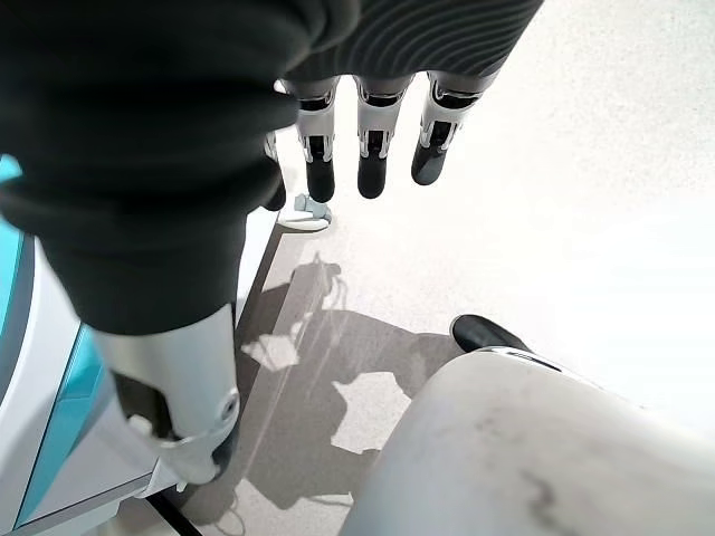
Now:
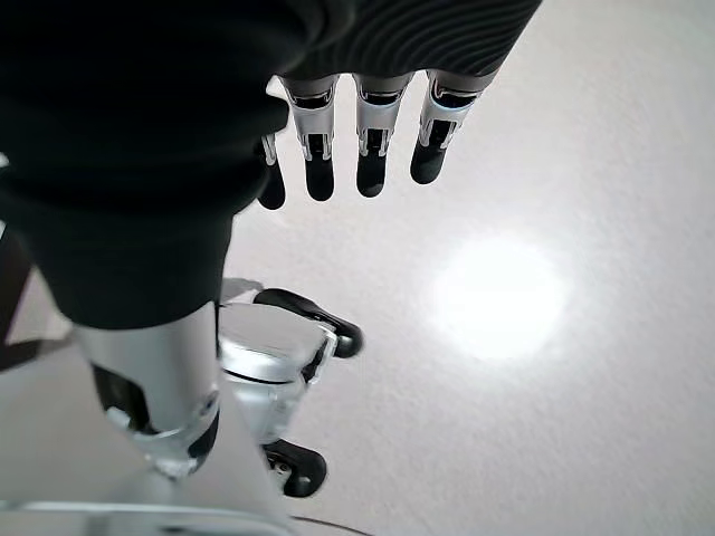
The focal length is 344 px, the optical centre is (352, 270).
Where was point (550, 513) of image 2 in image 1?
out of view
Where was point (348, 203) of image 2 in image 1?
[561, 239]
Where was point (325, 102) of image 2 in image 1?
on the gripper
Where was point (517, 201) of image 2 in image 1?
out of view
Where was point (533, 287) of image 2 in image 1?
out of view
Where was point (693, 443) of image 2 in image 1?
out of view
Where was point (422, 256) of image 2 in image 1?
[656, 307]
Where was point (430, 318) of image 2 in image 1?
[660, 381]
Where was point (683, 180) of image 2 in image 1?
out of view
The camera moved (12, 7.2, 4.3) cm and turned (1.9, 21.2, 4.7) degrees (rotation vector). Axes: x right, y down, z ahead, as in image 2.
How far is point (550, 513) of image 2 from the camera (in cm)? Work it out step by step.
Same point in image 1: out of view, so can't triangulate
Depth: about 57.2 cm
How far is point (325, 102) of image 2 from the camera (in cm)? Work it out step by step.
Same point in image 1: it moves with the camera, so can't triangulate
Depth: about 12.2 cm
